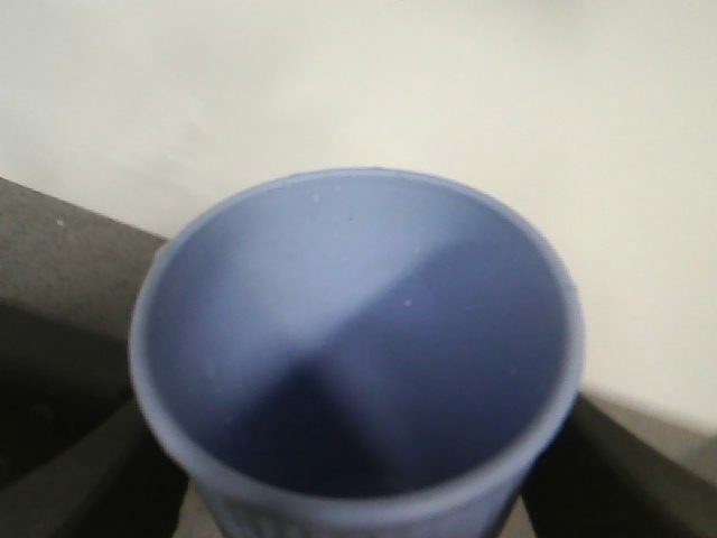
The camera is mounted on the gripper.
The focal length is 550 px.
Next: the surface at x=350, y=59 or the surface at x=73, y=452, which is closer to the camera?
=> surface at x=73, y=452
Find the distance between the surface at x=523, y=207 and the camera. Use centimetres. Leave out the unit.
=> 39.4
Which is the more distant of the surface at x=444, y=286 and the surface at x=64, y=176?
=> surface at x=64, y=176
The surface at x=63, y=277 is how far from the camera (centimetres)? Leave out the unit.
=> 36.6
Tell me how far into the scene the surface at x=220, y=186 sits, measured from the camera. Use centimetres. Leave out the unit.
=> 39.6
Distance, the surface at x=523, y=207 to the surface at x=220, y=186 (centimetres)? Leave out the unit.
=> 21.9
